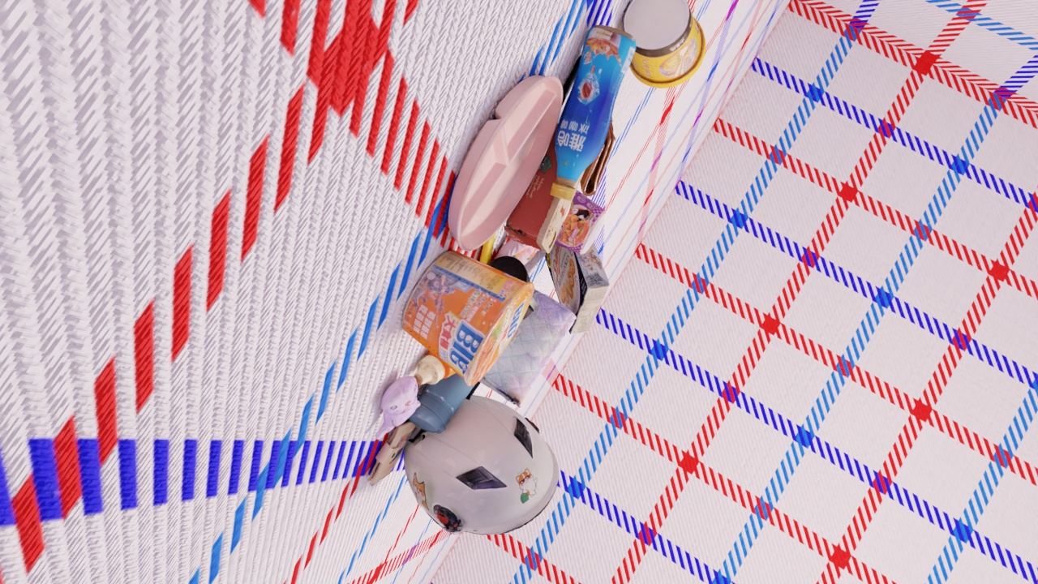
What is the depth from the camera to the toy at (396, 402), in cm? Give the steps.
Edges: (414, 376), (377, 436)
Physical span parallel to the image plane ≈ 9.7 cm
Span in the image = √((414 - 377)² + (436 - 376)²) = 70 px
Focal length ≈ 740 px
Depth = focal length × physical span / span in the image = 740 × 9.7 / 70 = 102.5 cm
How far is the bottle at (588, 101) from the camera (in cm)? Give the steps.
Edges: (615, 28), (564, 200)
Physical span parallel to the image plane ≈ 23.0 cm
Span in the image = √((615 - 564)² + (200 - 28)²) = 179 px
Depth = focal length × physical span / span in the image = 740 × 23.0 / 179 = 95.1 cm
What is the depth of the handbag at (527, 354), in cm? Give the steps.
Edges: (557, 301), (501, 394)
Physical span parallel to the image plane ≈ 19.2 cm
Span in the image = √((557 - 501)² + (394 - 301)²) = 109 px
Depth = focal length × physical span / span in the image = 740 × 19.2 / 109 = 130.3 cm
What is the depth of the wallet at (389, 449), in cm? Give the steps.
Edges: (408, 421), (371, 485)
Physical span parallel to the image plane ≈ 11.6 cm
Span in the image = √((408 - 371)² + (485 - 421)²) = 74 px
Depth = focal length × physical span / span in the image = 740 × 11.6 / 74 = 116.0 cm
